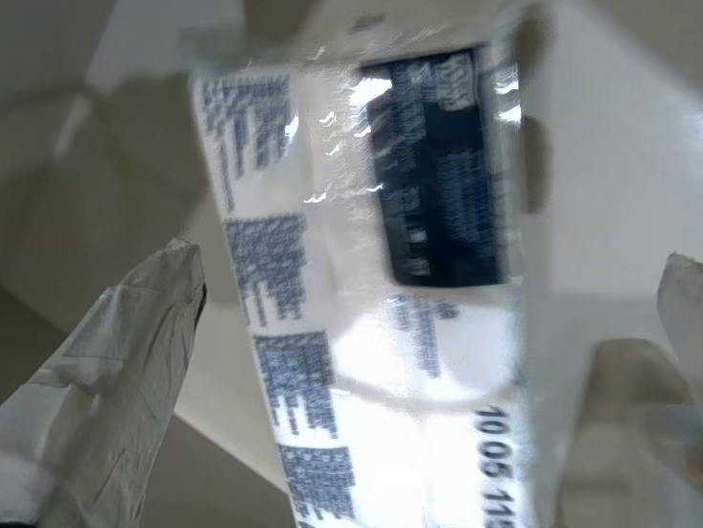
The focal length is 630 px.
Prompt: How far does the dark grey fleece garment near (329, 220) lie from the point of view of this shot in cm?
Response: dark grey fleece garment not found

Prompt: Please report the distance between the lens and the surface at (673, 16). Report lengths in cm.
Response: 18.7 centimeters

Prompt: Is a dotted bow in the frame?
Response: no

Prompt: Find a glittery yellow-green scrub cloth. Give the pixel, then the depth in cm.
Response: no glittery yellow-green scrub cloth in view

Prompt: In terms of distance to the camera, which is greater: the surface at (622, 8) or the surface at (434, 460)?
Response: the surface at (434, 460)

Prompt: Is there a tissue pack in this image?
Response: yes

